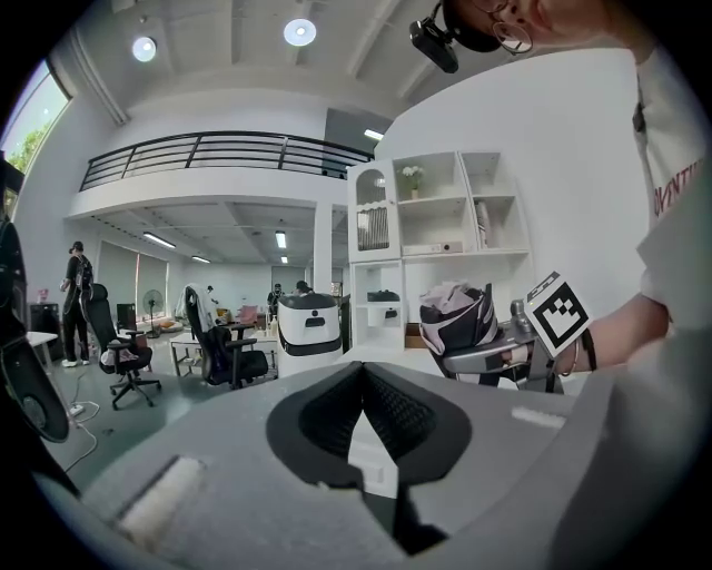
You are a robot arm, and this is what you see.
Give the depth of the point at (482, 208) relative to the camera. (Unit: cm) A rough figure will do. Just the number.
67

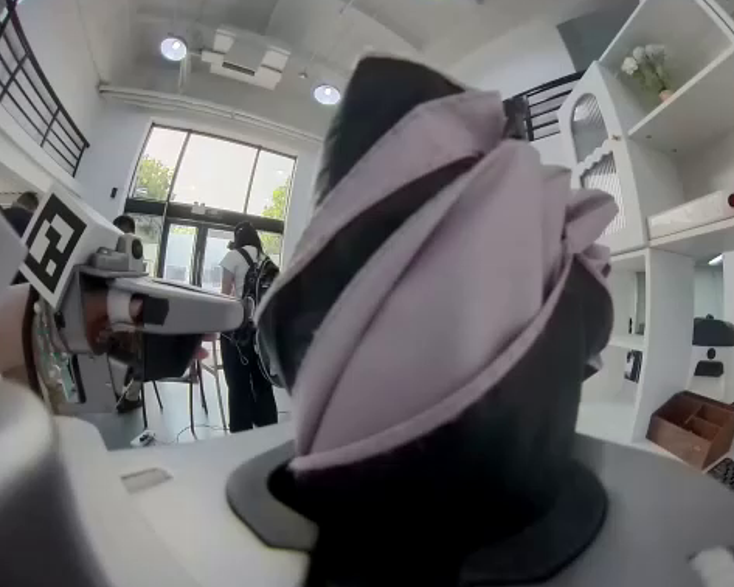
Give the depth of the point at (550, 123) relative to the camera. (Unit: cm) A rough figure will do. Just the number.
159

